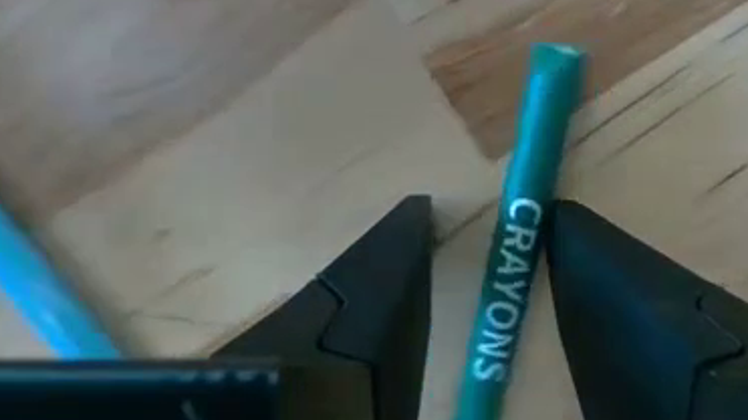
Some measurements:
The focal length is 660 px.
offset from gripper axis to the green crayon seen at column 525, row 156 - 0.1 inches right, then 0.6 inches up
